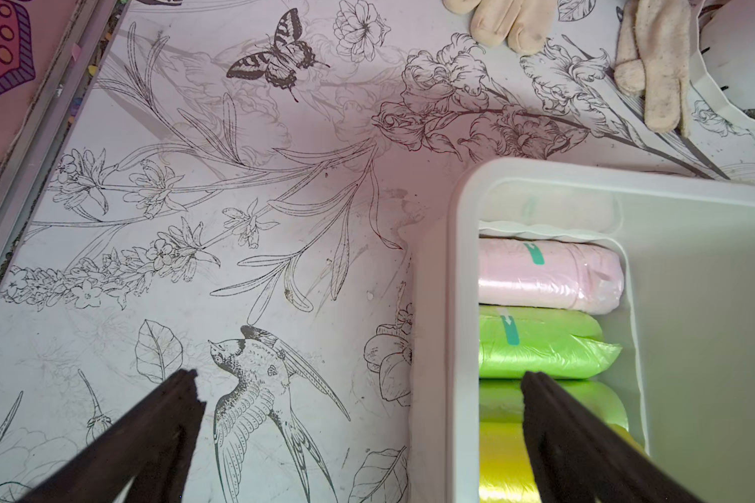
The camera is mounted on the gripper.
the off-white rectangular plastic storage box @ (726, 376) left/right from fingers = Right: 23.5 cm.
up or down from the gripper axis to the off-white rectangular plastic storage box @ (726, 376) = Down.
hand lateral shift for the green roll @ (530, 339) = Right: 12.5 cm.
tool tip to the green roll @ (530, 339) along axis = 11.8 cm.
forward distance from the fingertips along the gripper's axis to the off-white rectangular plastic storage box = 8.3 cm.
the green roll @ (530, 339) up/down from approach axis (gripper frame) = Down: 11.1 cm.
